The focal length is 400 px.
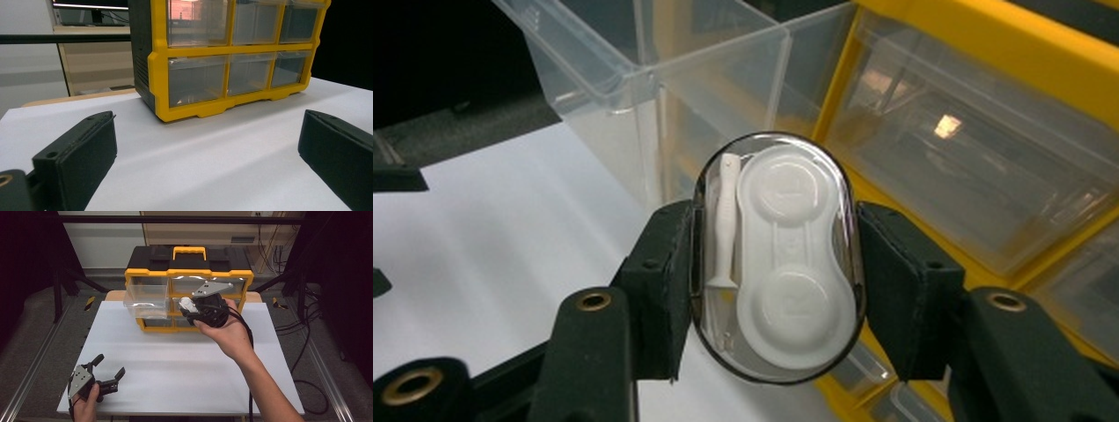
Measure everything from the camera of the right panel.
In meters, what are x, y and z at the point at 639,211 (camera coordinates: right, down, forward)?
(-0.121, 0.000, 0.449)

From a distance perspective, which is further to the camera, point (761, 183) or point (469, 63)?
point (469, 63)

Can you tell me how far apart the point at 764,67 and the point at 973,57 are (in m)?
0.077

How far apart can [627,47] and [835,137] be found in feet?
0.476

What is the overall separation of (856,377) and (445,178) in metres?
0.471

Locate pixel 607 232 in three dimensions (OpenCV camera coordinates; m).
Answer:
(-0.148, 0.023, 0.424)

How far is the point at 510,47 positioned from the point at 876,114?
4.810ft

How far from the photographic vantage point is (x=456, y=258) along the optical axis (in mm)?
378

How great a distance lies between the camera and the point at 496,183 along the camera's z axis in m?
0.443

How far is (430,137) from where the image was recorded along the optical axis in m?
1.303

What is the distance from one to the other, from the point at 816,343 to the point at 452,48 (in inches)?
59.28

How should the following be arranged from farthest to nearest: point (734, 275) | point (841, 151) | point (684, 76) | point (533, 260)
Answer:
point (533, 260)
point (841, 151)
point (684, 76)
point (734, 275)

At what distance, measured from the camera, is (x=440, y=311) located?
343 millimetres

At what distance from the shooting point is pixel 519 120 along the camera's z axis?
142.6cm

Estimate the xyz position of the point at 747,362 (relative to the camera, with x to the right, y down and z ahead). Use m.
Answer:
(0.000, 0.029, 0.077)

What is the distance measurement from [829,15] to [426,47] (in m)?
1.407

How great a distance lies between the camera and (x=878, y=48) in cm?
17.3

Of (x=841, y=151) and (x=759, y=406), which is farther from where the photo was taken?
(x=759, y=406)

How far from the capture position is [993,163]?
164mm

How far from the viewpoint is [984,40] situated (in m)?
0.137

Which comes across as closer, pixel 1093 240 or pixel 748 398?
pixel 1093 240

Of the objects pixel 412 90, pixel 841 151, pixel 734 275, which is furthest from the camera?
pixel 412 90

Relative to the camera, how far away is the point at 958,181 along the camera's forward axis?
0.586 feet
